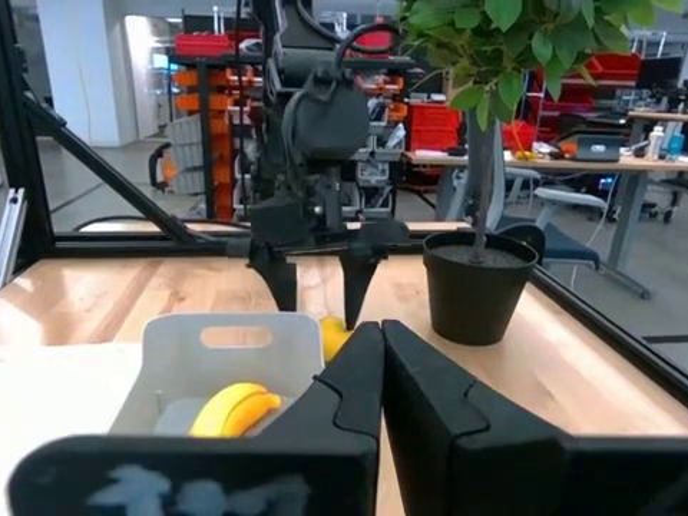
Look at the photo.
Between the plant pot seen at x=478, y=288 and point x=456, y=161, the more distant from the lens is point x=456, y=161.
